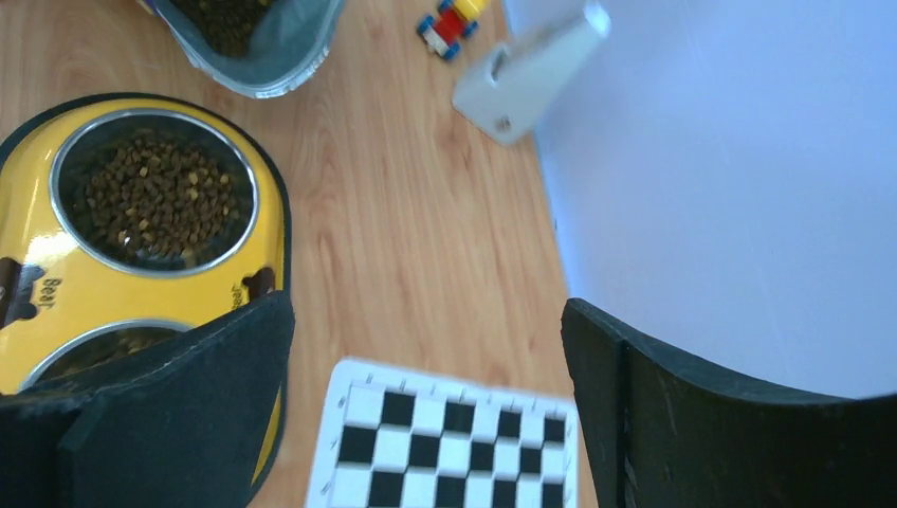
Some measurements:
Prompt: What is the projected distance from the fingertips to the foil-lined bag at column 262, row 74 along the approach direction?
A: 247 millimetres B: 166 millimetres
Response: A: 247 millimetres

Prompt: What side-to-side motion aligns the claw with the foil-lined bag at column 262, row 74?
A: left: 135 millimetres B: right: 135 millimetres
Response: A: left: 135 millimetres

